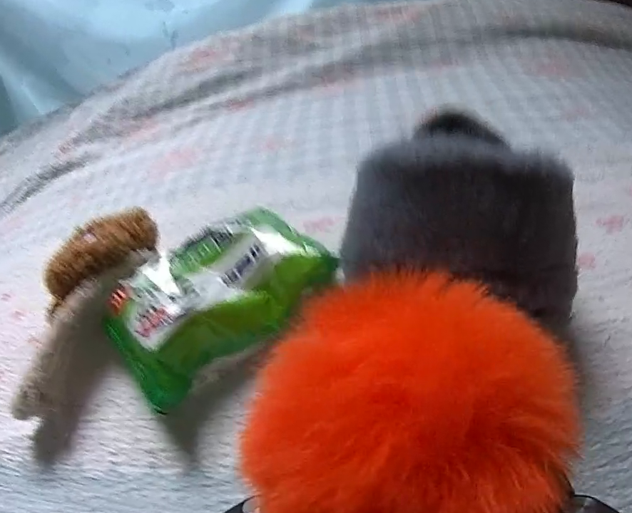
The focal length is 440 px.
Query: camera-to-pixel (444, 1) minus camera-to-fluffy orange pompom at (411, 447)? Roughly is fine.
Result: approx. 34 cm
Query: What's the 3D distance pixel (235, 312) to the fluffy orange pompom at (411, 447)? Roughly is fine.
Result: approx. 13 cm
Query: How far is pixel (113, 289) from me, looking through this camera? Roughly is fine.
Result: approx. 20 cm
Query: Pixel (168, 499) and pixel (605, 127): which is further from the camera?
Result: pixel (605, 127)
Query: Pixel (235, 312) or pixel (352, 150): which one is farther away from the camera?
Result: pixel (352, 150)
